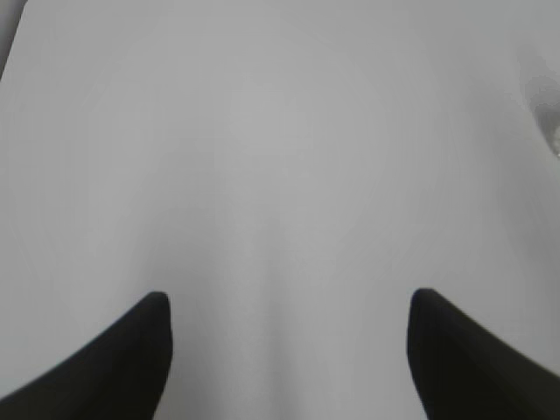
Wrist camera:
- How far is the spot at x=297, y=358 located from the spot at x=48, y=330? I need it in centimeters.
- approx. 21.5 cm
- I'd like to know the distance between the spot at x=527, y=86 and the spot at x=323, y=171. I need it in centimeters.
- approx. 28.6 cm
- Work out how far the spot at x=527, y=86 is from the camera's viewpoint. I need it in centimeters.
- approx. 53.2 cm
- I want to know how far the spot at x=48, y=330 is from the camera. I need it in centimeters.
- approx. 37.4 cm
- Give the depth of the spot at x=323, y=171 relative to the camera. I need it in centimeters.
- approx. 46.5 cm
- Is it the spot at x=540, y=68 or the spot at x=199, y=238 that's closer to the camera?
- the spot at x=199, y=238
